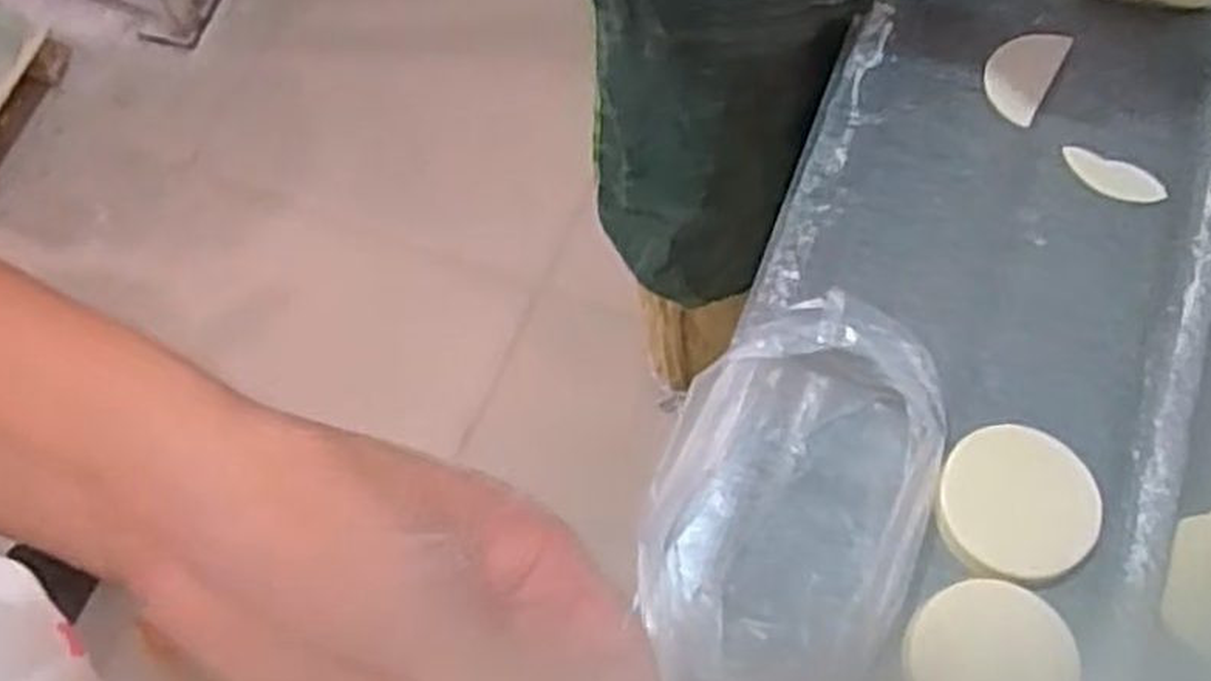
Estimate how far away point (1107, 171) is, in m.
0.705
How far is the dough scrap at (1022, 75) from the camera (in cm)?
74.7
